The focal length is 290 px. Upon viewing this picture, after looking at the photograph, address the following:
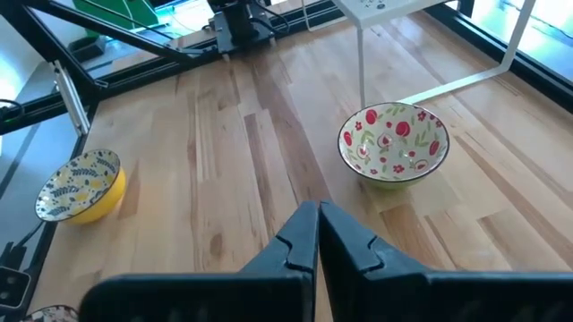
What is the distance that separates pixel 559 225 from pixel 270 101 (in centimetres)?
41.6

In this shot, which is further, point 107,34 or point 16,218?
point 107,34

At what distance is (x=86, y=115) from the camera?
0.619 m

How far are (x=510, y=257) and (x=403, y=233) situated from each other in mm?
99

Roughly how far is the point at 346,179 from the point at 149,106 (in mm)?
441

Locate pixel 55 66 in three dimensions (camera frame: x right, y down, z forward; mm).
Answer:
(-469, -188, 569)

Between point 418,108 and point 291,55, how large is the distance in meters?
0.327

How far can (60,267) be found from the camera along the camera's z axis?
1.270 ft

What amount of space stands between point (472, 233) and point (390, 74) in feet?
0.954

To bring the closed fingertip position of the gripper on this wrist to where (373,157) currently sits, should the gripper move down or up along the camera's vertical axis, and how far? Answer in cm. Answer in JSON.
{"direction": "up", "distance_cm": 2.3}

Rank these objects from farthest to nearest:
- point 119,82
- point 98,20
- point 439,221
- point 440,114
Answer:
point 119,82, point 98,20, point 440,114, point 439,221

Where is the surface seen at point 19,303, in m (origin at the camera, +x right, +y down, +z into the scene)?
(-0.335, 0.174, 0.354)

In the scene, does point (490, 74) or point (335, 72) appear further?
point (335, 72)

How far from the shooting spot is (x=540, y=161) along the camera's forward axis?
334 millimetres

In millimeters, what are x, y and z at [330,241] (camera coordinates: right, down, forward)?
(11, 23, 82)

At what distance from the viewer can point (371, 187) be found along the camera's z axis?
0.362 meters

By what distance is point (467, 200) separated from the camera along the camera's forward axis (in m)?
0.324

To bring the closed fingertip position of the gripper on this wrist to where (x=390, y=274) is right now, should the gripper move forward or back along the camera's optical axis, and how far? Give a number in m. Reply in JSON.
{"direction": "back", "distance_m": 0.053}

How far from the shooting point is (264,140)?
0.456 metres

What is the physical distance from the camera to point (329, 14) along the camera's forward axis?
25.42 inches

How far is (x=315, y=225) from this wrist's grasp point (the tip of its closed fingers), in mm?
28

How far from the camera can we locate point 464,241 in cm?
29.8

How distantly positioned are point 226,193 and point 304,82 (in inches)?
9.89

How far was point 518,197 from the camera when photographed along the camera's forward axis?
314mm

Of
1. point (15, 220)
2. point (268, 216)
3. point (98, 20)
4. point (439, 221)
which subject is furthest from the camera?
point (98, 20)

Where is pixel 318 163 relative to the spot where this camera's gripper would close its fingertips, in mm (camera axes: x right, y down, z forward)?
(26, -16, 295)

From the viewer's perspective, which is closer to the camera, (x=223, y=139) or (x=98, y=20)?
(x=223, y=139)
